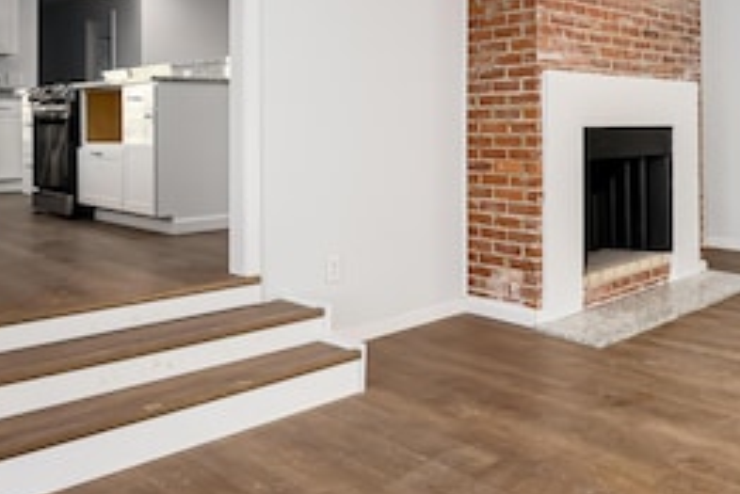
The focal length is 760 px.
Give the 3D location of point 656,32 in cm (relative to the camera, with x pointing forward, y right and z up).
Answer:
(425, 172, 129)

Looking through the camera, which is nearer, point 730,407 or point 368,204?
point 730,407

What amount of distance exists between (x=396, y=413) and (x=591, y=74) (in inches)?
82.2

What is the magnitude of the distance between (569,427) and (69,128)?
16.0 ft

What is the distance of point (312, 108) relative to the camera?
346cm

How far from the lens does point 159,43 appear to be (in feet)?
28.5

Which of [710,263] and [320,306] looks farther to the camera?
[710,263]

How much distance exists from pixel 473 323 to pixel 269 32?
5.64 feet

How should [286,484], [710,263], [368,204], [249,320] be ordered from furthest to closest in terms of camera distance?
1. [710,263]
2. [368,204]
3. [249,320]
4. [286,484]

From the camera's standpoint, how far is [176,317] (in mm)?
3249

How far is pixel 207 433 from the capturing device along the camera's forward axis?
2761mm

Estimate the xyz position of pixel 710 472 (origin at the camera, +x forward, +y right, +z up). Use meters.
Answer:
(2.14, 0.97, -0.65)

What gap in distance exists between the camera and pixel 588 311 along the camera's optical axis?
155 inches

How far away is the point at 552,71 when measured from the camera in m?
3.66

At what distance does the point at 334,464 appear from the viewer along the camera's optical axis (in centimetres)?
249

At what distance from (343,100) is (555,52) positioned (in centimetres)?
108

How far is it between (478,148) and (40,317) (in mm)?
2060

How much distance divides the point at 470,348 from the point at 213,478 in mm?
1356

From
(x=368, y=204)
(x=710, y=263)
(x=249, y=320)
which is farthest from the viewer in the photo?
(x=710, y=263)

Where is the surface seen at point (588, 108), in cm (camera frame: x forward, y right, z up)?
(386, 116, 73)

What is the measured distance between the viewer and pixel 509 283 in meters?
3.91

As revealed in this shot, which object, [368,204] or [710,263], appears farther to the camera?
[710,263]

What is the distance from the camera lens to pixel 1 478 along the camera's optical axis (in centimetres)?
242
